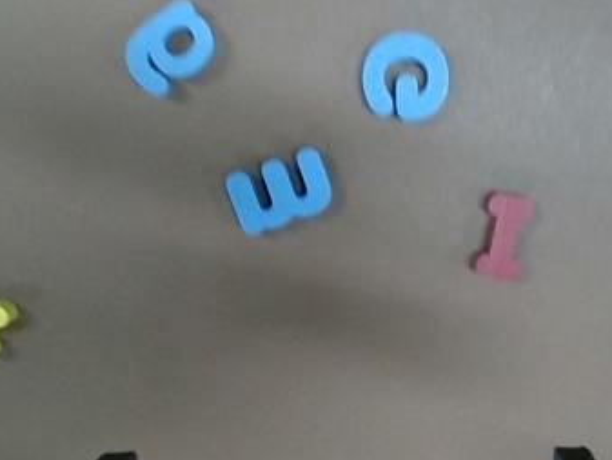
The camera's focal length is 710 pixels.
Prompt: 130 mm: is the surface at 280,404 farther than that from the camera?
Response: yep

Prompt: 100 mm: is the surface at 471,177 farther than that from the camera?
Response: yep

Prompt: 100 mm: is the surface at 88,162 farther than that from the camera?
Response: yep

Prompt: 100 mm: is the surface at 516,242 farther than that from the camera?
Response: yep

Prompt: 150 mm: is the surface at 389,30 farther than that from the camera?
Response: yep

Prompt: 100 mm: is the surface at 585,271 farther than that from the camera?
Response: yep

